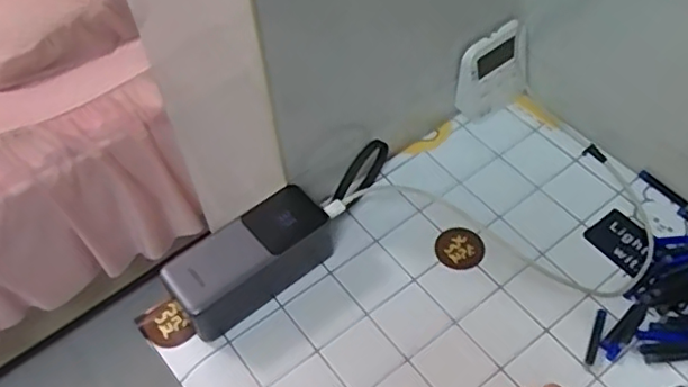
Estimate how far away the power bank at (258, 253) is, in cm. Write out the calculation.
Edges: (182, 307), (323, 211)
True span ≈ 13.3 cm
Span in pixels = sqrt((323 - 182)^2 + (307 - 211)^2) = 171 px
Focal length ≈ 670 px
Distance = focal length * true span / span in pixels = 670 * 13.3 / 171 = 52.1 cm
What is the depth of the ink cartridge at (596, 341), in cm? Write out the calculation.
Edges: (603, 309), (588, 366)
True span ≈ 4.4 cm
Span in pixels = sqrt((603 - 588)^2 + (366 - 309)^2) = 59 px
Distance = focal length * true span / span in pixels = 670 * 4.4 / 59 = 50.0 cm
